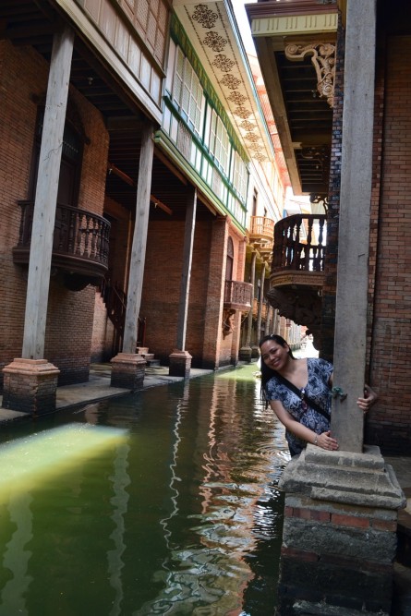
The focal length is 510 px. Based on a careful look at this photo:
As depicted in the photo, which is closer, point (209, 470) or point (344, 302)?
point (344, 302)

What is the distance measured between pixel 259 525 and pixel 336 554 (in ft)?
5.01

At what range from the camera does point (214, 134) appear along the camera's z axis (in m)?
18.9

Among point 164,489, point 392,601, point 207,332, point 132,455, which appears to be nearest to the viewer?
point 392,601

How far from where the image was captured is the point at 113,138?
1409cm

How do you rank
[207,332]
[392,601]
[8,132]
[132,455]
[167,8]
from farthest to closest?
1. [207,332]
2. [167,8]
3. [8,132]
4. [132,455]
5. [392,601]

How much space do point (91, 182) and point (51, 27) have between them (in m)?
4.42

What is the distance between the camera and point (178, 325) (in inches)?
655

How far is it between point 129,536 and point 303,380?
5.83 feet

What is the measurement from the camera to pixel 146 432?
7.68 m

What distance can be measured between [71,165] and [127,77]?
2553mm

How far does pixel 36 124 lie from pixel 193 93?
7.11 metres

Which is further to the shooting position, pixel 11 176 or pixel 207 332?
pixel 207 332

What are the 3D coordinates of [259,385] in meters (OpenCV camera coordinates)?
(1.69, 2.45, 16.03)

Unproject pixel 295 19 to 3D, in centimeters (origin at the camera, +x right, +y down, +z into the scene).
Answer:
(140, -450, 791)

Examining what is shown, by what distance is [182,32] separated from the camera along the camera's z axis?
578 inches

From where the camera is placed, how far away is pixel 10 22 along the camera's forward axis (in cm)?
925

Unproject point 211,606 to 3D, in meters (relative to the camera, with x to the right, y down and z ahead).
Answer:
(0.03, 1.72, 2.92)

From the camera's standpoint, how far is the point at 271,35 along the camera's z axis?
26.3ft

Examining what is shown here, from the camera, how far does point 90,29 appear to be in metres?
9.37

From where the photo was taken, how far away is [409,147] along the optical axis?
6309 mm

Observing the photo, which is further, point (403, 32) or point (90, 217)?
point (90, 217)

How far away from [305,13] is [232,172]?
46.6 ft
